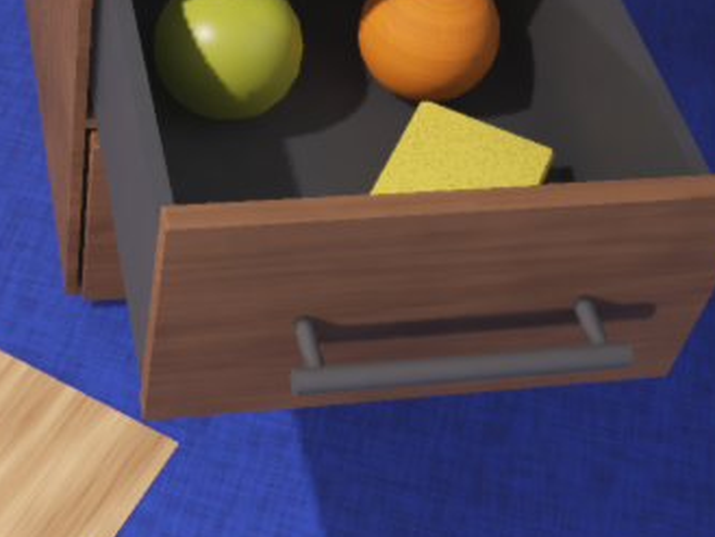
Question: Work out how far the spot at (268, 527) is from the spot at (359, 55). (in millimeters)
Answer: 259 millimetres

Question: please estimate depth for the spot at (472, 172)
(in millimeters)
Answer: 745 millimetres

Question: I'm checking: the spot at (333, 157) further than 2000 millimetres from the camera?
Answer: No

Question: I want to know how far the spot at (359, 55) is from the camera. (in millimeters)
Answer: 832 millimetres

